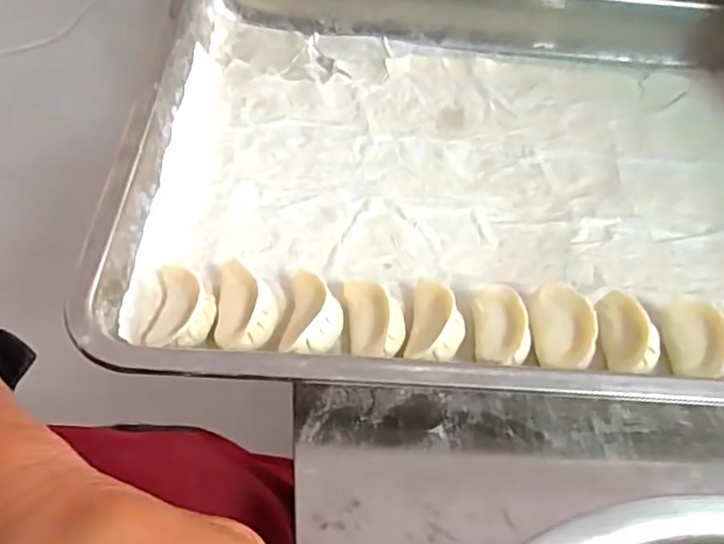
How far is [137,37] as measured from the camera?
5.420 feet

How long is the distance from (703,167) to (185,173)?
1.159ft

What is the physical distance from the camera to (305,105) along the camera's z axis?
449 millimetres

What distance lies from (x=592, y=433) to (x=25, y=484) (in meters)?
0.270

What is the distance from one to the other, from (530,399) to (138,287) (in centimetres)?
22.5

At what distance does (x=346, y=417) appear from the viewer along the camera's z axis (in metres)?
0.323

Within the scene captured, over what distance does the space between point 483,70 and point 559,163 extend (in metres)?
0.108

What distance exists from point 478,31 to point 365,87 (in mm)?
109

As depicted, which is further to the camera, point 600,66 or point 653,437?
point 600,66

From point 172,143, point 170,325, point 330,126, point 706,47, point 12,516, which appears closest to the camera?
point 12,516

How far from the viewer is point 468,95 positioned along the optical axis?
46.4 cm

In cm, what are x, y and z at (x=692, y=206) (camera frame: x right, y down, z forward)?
(22.0, -4.4, 40.5)

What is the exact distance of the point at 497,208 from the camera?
40.3cm

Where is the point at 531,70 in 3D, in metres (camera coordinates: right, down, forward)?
(0.134, -0.160, 0.482)

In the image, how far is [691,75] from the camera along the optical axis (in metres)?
0.488

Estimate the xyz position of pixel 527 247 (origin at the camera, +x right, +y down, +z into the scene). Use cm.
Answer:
(10.5, -1.5, 38.6)

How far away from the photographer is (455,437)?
12.61 inches

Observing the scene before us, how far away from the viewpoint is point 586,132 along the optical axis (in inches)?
17.59

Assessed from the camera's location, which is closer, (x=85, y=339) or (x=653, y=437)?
(x=85, y=339)

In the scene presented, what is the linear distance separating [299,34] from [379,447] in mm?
337

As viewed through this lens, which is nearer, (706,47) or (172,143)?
(172,143)

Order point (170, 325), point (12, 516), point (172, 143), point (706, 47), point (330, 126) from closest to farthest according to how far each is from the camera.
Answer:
point (12, 516) < point (170, 325) < point (172, 143) < point (330, 126) < point (706, 47)

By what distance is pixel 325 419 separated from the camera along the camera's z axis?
1.057 feet
